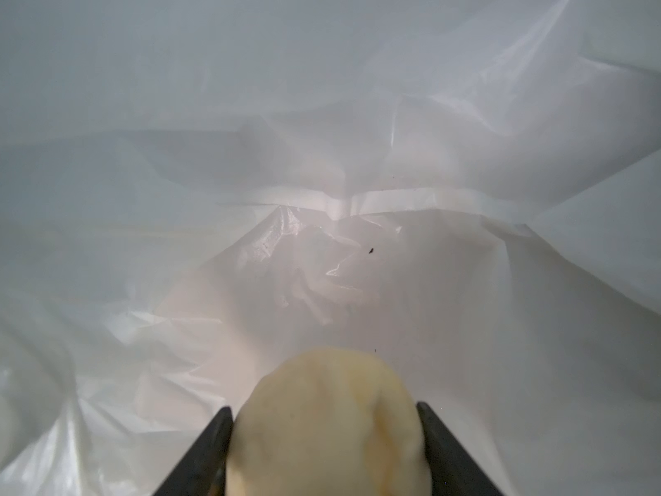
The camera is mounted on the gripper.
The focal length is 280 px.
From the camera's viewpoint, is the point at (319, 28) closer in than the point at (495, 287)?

no

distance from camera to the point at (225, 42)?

0.228 m

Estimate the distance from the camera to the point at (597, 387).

0.135 m

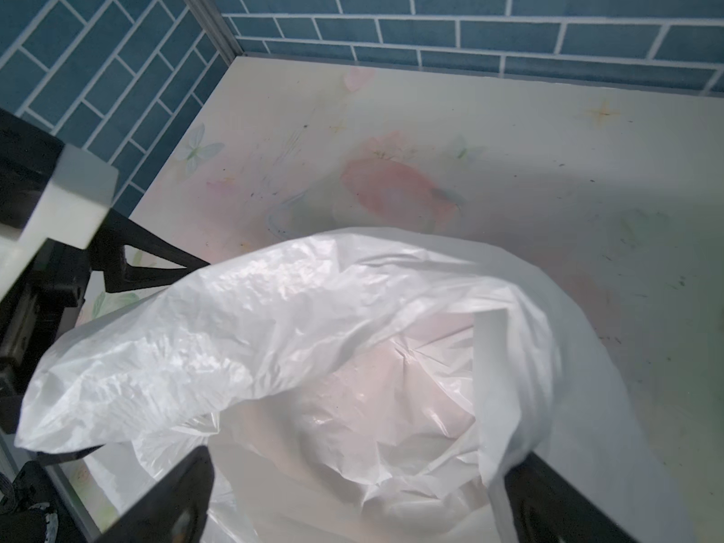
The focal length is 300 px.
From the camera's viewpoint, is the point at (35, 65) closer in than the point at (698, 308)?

no

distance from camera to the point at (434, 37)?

0.453 m

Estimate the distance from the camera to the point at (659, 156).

0.326 m

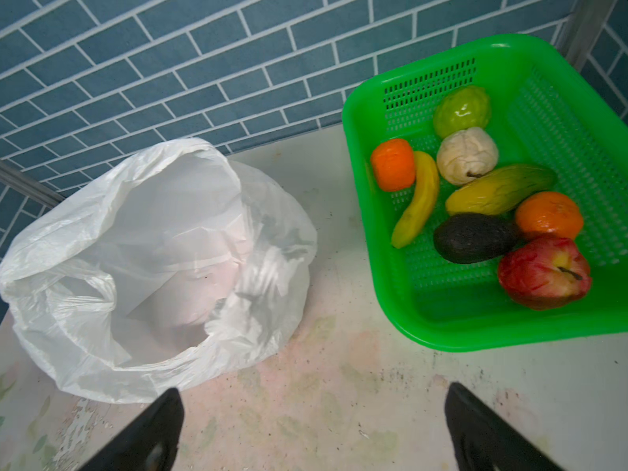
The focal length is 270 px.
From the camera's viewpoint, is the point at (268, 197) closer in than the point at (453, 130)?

yes

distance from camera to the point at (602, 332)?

0.210 m

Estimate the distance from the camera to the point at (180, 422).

0.089 m

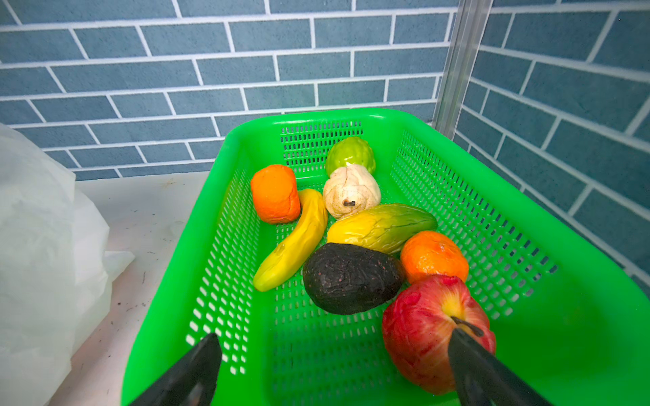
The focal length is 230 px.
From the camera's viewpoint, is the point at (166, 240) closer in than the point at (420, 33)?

yes

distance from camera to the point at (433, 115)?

0.442 m

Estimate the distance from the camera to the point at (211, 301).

0.154 m

